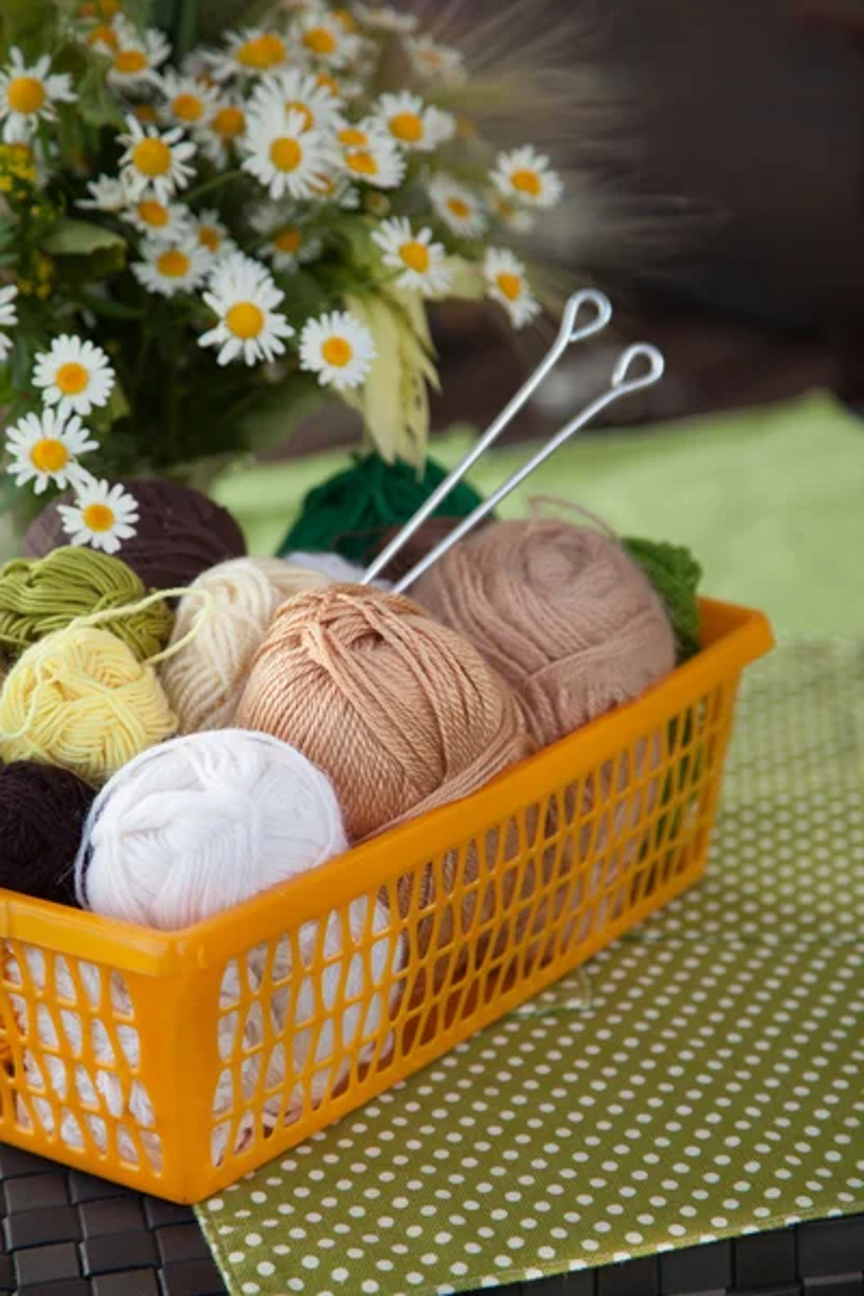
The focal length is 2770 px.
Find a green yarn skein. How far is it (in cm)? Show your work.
Position in the image: (370, 506)
Edge pixels: (286, 536), (471, 487)
Apparent size = √((471 - 286)² + (536 - 487)²) = 191 px
Real size ≈ 8.6 cm
Distance = focal length · real size / apparent size = 2770 · 8.6 / 191 = 124.7 cm
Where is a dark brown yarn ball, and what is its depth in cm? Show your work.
Position in the image: (160, 534)
Edge pixels: (29, 530), (243, 536)
Apparent size = √((243 - 29)² + (536 - 530)²) = 214 px
Real size ≈ 8.5 cm
Distance = focal length · real size / apparent size = 2770 · 8.5 / 214 = 110.0 cm
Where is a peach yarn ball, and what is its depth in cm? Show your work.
Position in the image: (383, 705)
Edge pixels: (268, 638), (500, 772)
Apparent size = √((500 - 268)² + (772 - 638)²) = 268 px
Real size ≈ 9.7 cm
Distance = focal length · real size / apparent size = 2770 · 9.7 / 268 = 100.3 cm
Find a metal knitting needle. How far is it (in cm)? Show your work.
Position in the image: (506, 413)
Edge pixels: (363, 584), (603, 294)
Apparent size = √((603 - 363)² + (584 - 294)²) = 376 px
Real size ≈ 15.3 cm
Distance = focal length · real size / apparent size = 2770 · 15.3 / 376 = 112.7 cm
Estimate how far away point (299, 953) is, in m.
0.96
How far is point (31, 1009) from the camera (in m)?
0.96
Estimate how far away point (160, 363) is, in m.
1.24
